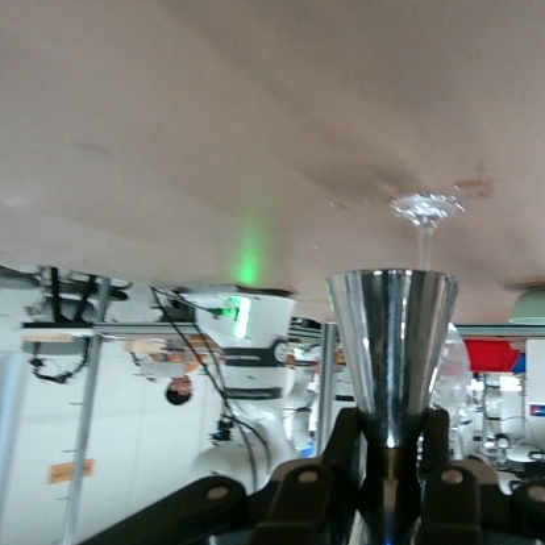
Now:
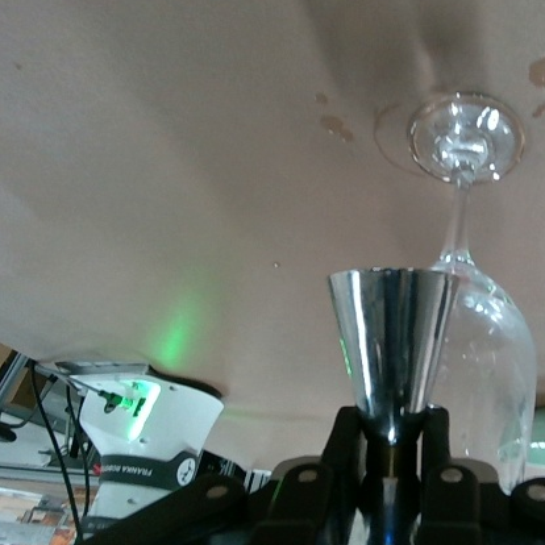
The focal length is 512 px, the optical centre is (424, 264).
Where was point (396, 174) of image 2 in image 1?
[385, 216]
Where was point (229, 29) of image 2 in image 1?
[262, 182]
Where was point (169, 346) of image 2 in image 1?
[249, 278]
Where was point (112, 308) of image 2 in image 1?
[206, 267]
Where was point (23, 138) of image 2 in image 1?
[139, 219]
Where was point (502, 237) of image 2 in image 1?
[467, 231]
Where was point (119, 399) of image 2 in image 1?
[221, 310]
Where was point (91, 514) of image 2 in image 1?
[227, 386]
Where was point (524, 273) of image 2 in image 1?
[490, 241]
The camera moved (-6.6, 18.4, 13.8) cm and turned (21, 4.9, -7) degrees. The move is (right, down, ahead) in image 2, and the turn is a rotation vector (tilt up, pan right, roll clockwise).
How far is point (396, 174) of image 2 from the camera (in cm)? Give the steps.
Match in image 1: (385, 216)
Lens distortion: small
Without the rotation = (385, 216) rotated by (-21, -4.9, 7) degrees = (333, 400)
Shift in y = 400 − 174 = 226 px
Pixels from centre = 400 − 264 = 136 px
Depth = (focal length × move down − pixels from centre × move ahead) ÷ shift = (512 × 18.4 − 136 × 13.8) ÷ 226 = (9420.8 − 1876.8) ÷ 226 = 7544 ÷ 226 = 33.4 cm
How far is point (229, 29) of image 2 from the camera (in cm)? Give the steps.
Match in image 1: (262, 182)
Lens distortion: small
Without the rotation = (262, 182) rotated by (-21, -4.9, 7) degrees = (212, 349)
Shift in y = 349 − 29 = 320 px
Pixels from centre = 349 − 264 = 85 px
Depth = (focal length × move down − pixels from centre × move ahead) ÷ shift = (512 × 18.4 − 85 × 13.8) ÷ 320 = (9420.8 − 1173) ÷ 320 = 8247.8 ÷ 320 = 25.8 cm
